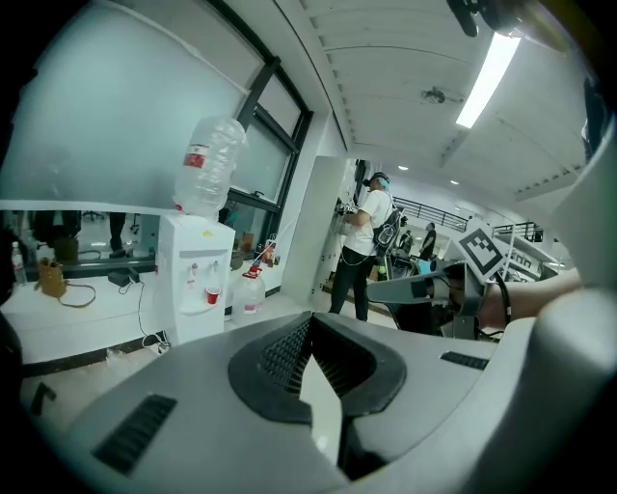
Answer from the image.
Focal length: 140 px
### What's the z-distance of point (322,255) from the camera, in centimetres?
177.2 centimetres.

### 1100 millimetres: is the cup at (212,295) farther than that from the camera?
No.

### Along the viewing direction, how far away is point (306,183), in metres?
1.780 metres.

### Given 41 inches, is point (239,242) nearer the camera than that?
No.

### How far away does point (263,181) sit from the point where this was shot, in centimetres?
156.8 centimetres.

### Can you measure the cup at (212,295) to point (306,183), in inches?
63.6 inches.

